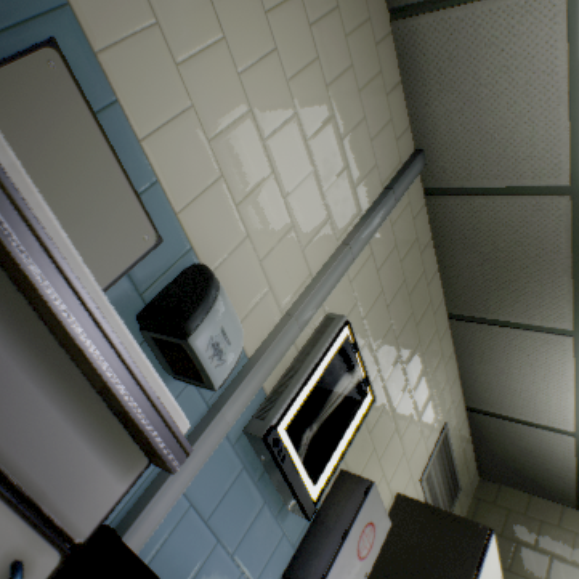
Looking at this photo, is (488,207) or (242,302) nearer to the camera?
(242,302)

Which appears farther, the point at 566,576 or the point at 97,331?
the point at 566,576

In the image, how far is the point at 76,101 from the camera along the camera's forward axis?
1277mm

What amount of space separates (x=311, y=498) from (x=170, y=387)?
936 millimetres

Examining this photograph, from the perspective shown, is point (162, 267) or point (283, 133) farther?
point (283, 133)

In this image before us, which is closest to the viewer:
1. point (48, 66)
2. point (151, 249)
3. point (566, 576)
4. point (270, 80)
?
point (48, 66)

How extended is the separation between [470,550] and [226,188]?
2361mm

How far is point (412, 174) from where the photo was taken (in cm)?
285

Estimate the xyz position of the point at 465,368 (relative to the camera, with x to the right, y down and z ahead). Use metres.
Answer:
(1.31, 0.58, 3.92)

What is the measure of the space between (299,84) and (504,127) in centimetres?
119

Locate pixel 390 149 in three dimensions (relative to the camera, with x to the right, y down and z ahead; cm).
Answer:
(53, -74, 272)

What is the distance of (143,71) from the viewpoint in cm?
145

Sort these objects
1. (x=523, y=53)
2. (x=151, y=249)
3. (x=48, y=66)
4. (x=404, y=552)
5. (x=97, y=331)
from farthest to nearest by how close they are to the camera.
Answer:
(x=404, y=552) → (x=523, y=53) → (x=151, y=249) → (x=48, y=66) → (x=97, y=331)

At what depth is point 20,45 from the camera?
3.83 feet

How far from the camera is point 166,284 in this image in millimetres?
1601

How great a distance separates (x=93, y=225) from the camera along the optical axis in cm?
136

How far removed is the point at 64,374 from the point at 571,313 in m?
3.12

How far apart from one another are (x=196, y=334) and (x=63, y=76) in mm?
743

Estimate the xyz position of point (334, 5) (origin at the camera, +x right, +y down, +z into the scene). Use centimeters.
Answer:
(19, -121, 217)

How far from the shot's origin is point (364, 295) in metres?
2.66

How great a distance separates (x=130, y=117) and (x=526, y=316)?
2783 millimetres

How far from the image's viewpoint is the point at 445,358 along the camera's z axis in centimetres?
373

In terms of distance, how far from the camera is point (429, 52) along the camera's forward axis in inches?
101
